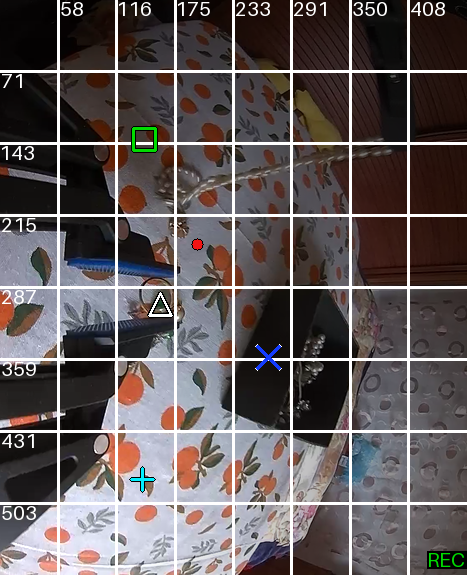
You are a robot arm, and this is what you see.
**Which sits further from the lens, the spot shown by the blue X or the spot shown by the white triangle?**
the spot shown by the blue X

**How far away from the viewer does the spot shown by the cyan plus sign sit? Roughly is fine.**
approx. 14 cm

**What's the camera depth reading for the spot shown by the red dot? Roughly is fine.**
approx. 20 cm

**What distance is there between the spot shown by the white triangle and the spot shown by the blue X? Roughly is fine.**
approx. 10 cm

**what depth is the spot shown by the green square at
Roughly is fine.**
approx. 16 cm

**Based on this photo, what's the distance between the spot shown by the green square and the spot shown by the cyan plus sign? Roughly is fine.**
approx. 26 cm

